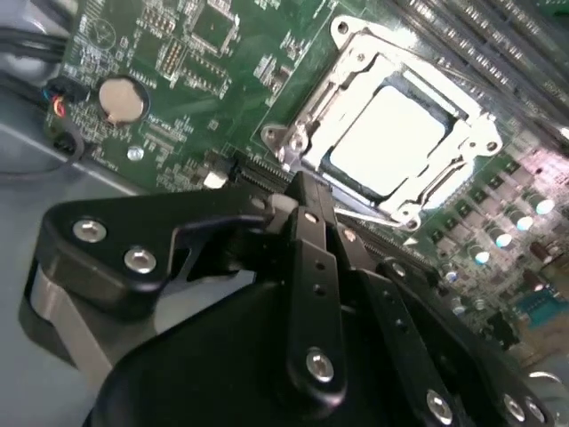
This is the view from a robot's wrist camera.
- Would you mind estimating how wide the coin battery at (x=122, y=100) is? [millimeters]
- 22 millimeters
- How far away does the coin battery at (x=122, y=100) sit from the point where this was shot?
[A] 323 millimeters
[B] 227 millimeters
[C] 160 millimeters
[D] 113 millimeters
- [C] 160 millimeters
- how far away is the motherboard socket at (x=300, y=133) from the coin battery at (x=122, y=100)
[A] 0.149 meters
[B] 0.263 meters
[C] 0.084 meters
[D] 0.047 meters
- [C] 0.084 meters
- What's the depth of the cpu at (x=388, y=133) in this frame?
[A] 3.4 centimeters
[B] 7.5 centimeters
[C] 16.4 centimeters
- [C] 16.4 centimeters
